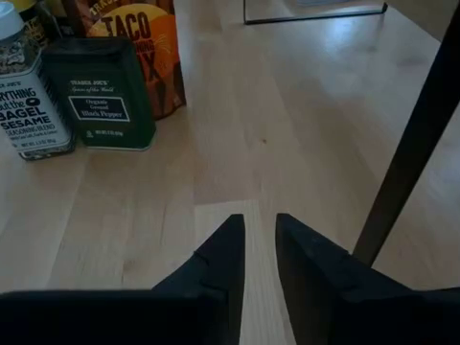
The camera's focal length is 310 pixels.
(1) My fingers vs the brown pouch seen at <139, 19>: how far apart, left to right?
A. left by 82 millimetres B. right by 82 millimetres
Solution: A
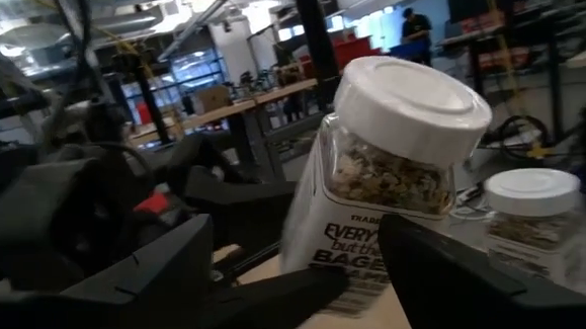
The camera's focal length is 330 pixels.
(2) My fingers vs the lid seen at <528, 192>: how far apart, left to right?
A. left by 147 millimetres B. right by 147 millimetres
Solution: B
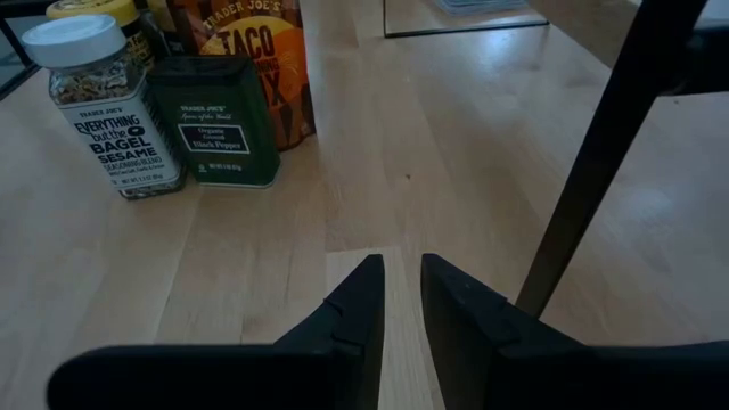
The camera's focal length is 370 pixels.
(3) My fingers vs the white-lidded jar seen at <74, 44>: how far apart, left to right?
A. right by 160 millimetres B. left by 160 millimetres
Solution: B
